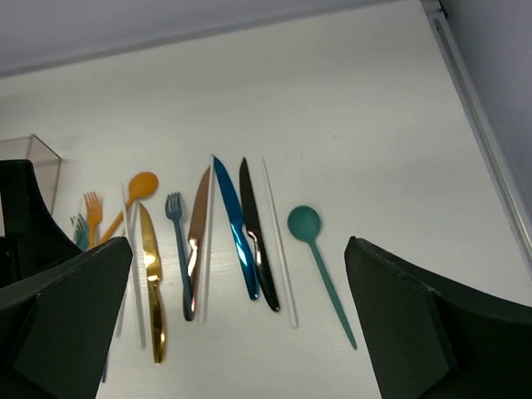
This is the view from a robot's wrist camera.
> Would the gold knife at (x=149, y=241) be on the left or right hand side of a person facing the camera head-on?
right
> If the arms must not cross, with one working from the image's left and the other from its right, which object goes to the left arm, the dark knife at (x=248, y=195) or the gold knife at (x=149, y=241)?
the gold knife
